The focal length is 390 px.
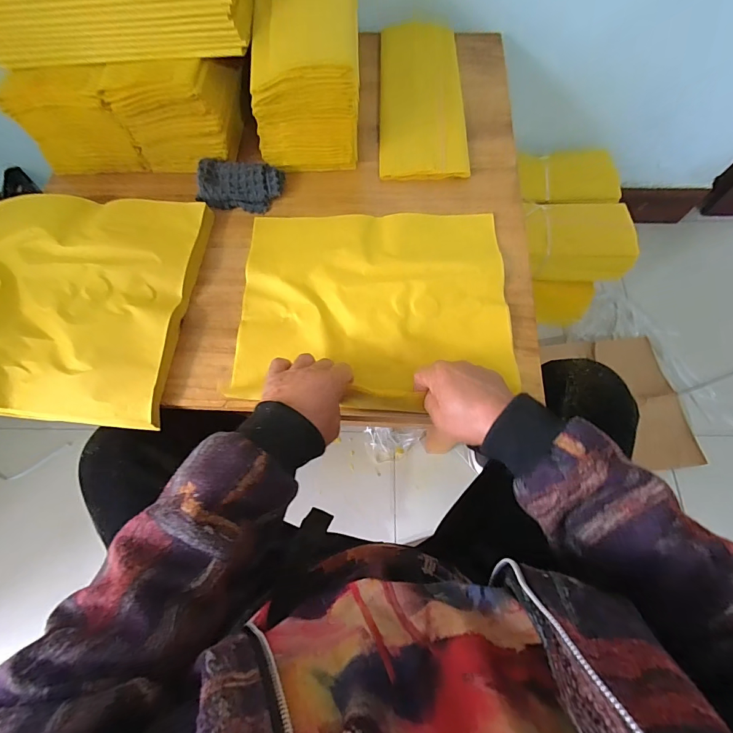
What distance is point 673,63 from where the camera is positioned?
0.854m

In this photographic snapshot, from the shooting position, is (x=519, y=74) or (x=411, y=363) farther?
(x=519, y=74)

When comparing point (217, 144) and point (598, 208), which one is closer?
point (217, 144)

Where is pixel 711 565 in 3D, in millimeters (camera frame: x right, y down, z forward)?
(216, 124, 242)

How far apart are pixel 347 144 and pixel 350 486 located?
0.643m

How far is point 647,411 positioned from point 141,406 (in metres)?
0.969

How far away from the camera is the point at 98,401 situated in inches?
16.25

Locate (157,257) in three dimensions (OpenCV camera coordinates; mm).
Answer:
(-253, -132, 470)

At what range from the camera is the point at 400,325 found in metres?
0.445

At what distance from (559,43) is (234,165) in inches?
39.15

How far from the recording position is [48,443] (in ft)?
3.073

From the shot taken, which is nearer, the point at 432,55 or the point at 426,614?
the point at 426,614

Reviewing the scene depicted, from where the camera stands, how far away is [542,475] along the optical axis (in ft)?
0.926

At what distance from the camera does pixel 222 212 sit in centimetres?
52.8

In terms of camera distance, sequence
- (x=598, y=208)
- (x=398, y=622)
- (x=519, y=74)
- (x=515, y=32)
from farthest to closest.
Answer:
(x=515, y=32), (x=519, y=74), (x=598, y=208), (x=398, y=622)

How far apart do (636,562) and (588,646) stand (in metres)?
0.094

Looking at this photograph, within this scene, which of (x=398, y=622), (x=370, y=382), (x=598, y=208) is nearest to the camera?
(x=398, y=622)

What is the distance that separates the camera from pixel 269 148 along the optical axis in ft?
1.704

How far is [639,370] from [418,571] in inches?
32.33

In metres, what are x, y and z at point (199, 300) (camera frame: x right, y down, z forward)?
(-0.206, -0.082, 0.479)

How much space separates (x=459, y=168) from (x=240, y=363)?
38.6cm

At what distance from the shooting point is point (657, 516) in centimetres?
25.5

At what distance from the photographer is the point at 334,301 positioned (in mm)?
459
